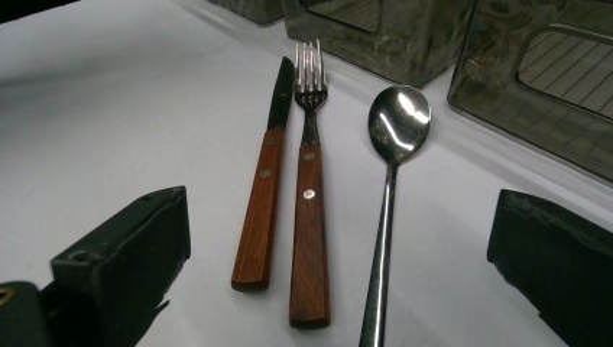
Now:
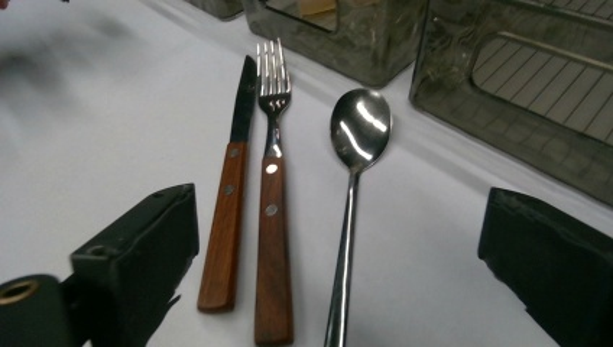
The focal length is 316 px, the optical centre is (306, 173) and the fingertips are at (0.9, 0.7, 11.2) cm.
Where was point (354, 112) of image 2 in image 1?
[394, 105]
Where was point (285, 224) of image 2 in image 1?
[322, 209]
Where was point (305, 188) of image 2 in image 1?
[342, 178]
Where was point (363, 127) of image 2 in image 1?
[403, 119]
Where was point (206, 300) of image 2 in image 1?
[241, 275]
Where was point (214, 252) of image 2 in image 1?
[250, 230]
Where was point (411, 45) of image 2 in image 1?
[450, 49]
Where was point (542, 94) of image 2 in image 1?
[598, 90]
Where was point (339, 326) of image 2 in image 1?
[376, 312]
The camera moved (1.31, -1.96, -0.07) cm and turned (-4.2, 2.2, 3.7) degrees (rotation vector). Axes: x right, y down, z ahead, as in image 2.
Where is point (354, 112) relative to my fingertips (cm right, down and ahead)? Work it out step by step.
Same point in image 1: (394, 105)
Lens distortion: small
Without the rotation = (394, 105) rotated by (4.2, -2.2, -3.7) degrees = (377, 76)
Disparity in y = 76 − 112 = -36 px
Pixels from centre = 76 − 173 = -97 px
Depth = (focal length × move down − pixels from centre × move ahead) ÷ disparity = (316 × (-1.96) − (-97) × (-0.07)) ÷ (-36) = (-619.36 − 6.79) ÷ (-36) = -626.15 ÷ (-36) = 17.4 cm
Right of the camera = (x − centre x) × depth ÷ focal length = (354 − 306) × 17.4 ÷ 316 = 2.6 cm
Down from the camera = (y − centre y) × depth ÷ focal length = (112 − 173) × 17.4 ÷ 316 = -3.4 cm
Offset = (right, down, depth) − fingertips = (2.6, -3.4, 17.4) − (0.9, 0.7, 11.2) = (1.7, -4.1, 6.2) cm
Between the fingers? no
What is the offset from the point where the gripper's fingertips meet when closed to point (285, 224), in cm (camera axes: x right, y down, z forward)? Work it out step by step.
Same point in image 1: (322, 209)
Lens distortion: small
Without the rotation = (322, 209) rotated by (4.2, -2.2, -3.7) degrees = (311, 185)
Disparity in y = 185 − 224 = -39 px
Pixels from centre = 185 − 173 = 12 px
Depth = (focal length × move down − pixels from centre × move ahead) ÷ disparity = (316 × (-1.96) − 12 × (-0.07)) ÷ (-39) = (-619.36 − (-0.84)) ÷ (-39) = -618.52 ÷ (-39) = 15.9 cm
Right of the camera = (x − centre x) × depth ÷ focal length = (285 − 306) × 15.9 ÷ 316 = -1.1 cm
Down from the camera = (y − centre y) × depth ÷ focal length = (224 − 173) × 15.9 ÷ 316 = 2.6 cm
Offset = (right, down, depth) − fingertips = (-1.1, 2.6, 15.9) − (0.9, 0.7, 11.2) = (-2.0, 1.9, 4.7) cm
Between the fingers? no
